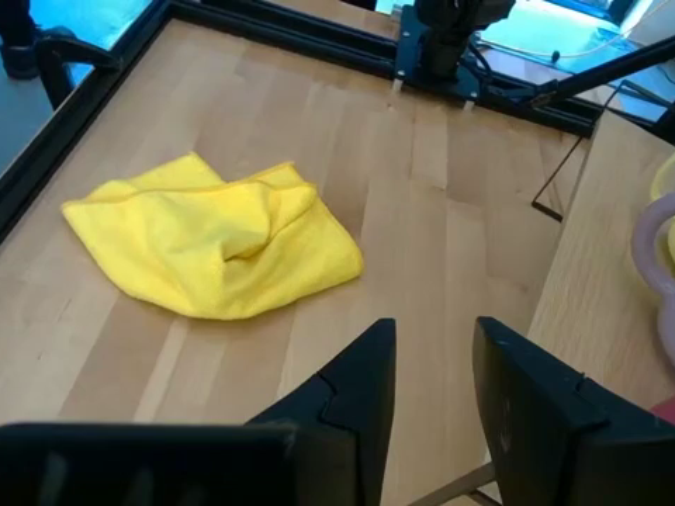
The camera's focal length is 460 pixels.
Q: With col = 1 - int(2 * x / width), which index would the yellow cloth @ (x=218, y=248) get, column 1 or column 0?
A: Column 1
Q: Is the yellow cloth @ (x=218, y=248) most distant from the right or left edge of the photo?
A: Right
